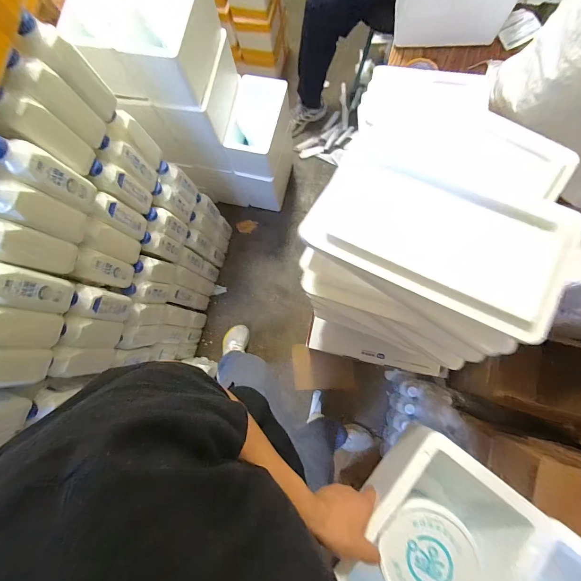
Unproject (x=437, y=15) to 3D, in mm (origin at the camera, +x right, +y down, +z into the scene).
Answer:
(380, -713, 784)

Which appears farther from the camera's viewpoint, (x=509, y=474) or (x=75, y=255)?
(x=509, y=474)

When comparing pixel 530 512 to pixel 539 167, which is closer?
pixel 530 512

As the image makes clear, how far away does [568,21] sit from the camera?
576 millimetres

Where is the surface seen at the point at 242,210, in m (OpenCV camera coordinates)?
(-0.247, -0.402, 1.510)

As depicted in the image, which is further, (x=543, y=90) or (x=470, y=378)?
(x=470, y=378)

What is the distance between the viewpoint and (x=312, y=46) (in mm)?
1222

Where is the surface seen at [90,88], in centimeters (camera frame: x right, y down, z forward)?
(-42.2, -42.6, 62.6)

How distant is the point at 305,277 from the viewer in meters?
0.411

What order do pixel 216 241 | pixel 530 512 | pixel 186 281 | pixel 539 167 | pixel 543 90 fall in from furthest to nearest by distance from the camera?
pixel 216 241 → pixel 186 281 → pixel 543 90 → pixel 539 167 → pixel 530 512

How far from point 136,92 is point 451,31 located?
86.9 cm

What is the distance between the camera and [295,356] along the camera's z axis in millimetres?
1338

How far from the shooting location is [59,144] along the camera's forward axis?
59.1cm

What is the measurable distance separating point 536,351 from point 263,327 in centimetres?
110.2

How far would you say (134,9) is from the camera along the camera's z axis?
0.741 meters

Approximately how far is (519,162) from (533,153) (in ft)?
0.077

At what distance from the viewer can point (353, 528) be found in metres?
0.365

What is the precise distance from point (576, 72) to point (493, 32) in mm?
373

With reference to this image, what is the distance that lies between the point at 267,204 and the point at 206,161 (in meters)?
0.425

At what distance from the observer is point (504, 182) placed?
46.7 cm

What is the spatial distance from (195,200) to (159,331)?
0.474m

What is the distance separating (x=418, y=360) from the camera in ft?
2.278

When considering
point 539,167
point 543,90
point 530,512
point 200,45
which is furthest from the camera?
point 200,45
